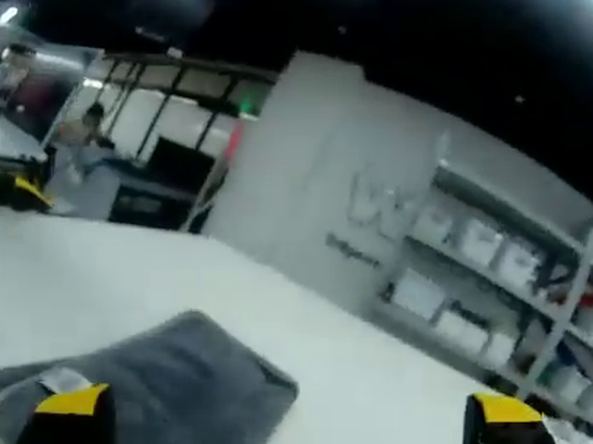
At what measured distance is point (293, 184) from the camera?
2.881 m

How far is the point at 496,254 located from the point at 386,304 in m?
0.897

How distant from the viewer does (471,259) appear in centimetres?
187.5

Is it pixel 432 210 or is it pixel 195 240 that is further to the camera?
pixel 432 210

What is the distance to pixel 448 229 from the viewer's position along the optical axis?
2.118 meters

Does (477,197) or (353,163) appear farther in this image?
(353,163)

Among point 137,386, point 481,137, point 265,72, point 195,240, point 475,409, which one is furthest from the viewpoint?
point 265,72

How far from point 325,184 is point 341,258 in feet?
2.293

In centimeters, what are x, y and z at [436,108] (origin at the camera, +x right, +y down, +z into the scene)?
(135.2, -113.0, 265.7)

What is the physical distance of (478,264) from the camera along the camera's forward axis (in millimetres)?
1847

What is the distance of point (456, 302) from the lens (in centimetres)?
242.5

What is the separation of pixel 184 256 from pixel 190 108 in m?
3.856

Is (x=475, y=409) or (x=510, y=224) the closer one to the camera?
(x=475, y=409)

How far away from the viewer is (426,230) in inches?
85.23

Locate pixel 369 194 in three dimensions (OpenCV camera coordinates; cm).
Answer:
(66.1, -25.8, 276.2)

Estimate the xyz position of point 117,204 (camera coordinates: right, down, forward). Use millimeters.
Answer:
(-1335, -162, 2047)

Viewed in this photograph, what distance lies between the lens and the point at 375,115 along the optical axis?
2805mm

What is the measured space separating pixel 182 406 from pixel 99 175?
2318mm

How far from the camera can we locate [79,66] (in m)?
0.463

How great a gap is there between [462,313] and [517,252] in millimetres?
872

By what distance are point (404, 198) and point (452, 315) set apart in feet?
3.616

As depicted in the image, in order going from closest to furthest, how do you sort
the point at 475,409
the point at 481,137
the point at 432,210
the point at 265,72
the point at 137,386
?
the point at 475,409
the point at 137,386
the point at 432,210
the point at 481,137
the point at 265,72

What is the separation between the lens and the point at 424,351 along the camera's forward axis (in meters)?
2.428
